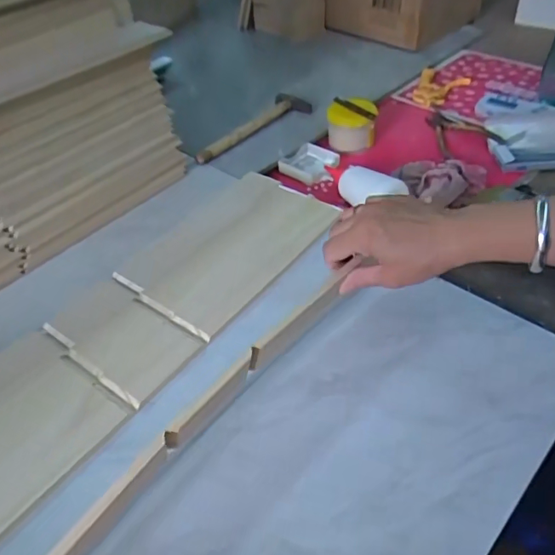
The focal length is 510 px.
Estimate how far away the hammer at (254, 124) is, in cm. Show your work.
Edges: (195, 156), (310, 102)
Actual size across the view ≈ 21.5 cm
Size in the image = √((310 − 195)² + (156 − 102)²) = 127 px
Depth = focal length × actual size ÷ size in the image = 510 × 21.5 ÷ 127 = 86.3 cm
